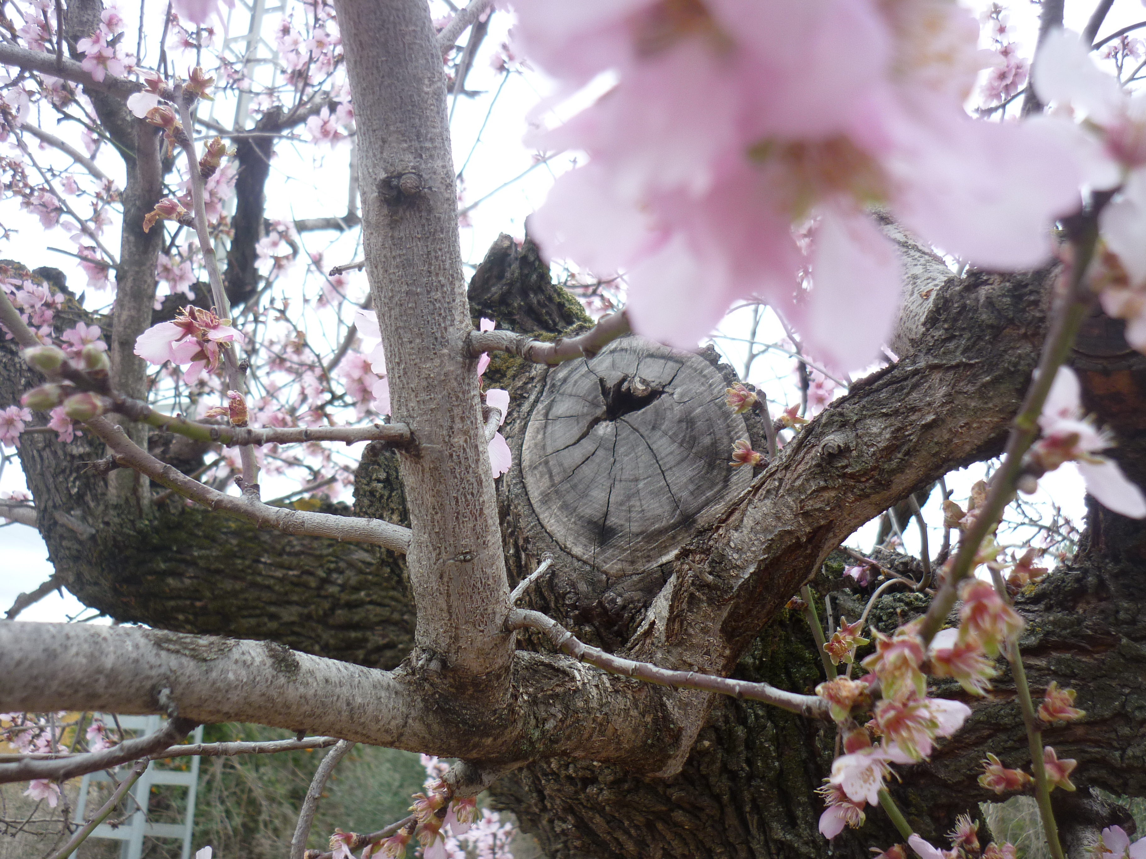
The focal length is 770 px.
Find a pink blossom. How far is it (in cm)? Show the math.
Position in the image: (865, 771)
Edge pixels: (839, 787), (901, 751)
Apparent size = sqrt((901 - 839)**2 + (787 - 751)**2) = 72 px
Actual size ~ 2.2 cm
Distance from the camera = focal length * actual size / apparent size = 770 * 2.2 / 72 = 23.5 cm
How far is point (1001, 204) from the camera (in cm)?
12.2
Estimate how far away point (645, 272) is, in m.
0.132
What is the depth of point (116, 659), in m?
0.237
